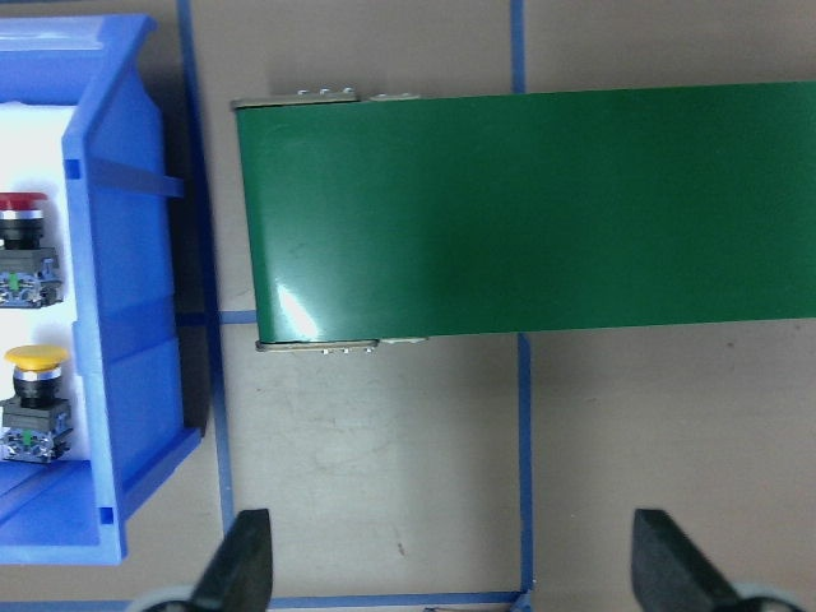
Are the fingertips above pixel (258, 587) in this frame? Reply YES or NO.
YES
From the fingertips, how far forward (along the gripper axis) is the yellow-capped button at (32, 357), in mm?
~240 mm
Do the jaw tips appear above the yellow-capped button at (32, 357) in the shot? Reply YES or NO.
NO
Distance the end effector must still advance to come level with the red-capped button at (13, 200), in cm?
~23.2 cm
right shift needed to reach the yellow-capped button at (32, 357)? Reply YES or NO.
NO
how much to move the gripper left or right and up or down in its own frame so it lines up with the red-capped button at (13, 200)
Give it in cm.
27.2 cm to the left; 10.1 cm up
